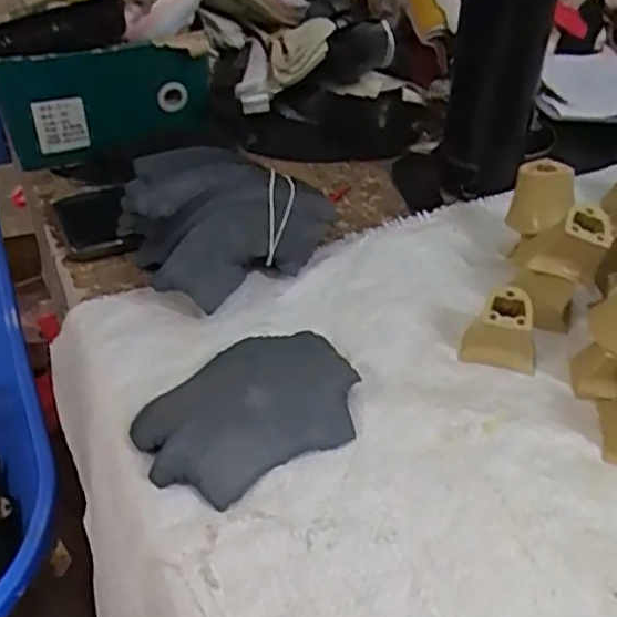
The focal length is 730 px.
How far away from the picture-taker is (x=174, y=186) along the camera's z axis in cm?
48.3

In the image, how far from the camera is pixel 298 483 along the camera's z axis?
37.2 cm

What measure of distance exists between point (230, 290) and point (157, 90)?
24.4 centimetres

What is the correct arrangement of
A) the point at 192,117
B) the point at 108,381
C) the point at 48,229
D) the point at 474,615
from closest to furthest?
the point at 474,615 < the point at 108,381 < the point at 48,229 < the point at 192,117

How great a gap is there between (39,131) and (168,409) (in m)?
0.325

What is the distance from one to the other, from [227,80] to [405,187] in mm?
197

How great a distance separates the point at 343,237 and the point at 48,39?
0.306 metres

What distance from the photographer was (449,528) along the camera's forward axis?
1.171 feet

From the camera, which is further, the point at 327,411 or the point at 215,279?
the point at 215,279

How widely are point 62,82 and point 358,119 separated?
0.891 ft

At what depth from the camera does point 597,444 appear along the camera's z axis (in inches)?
15.66

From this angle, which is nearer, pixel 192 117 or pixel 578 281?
pixel 578 281

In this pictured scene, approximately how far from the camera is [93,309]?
46.9 centimetres

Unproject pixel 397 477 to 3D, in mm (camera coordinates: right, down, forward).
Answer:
(46, 88, 379)

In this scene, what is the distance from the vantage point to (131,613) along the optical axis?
337 millimetres

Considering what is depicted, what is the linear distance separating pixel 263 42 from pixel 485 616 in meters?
0.609

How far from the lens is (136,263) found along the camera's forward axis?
51.4 cm

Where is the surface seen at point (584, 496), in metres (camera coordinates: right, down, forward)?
(0.139, 0.095, 0.370)

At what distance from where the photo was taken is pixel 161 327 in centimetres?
46.0

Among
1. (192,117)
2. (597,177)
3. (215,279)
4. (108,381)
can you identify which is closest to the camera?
(108,381)

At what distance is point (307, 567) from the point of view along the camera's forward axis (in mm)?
336

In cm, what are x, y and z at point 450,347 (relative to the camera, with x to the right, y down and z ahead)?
(8.8, 2.4, 45.7)
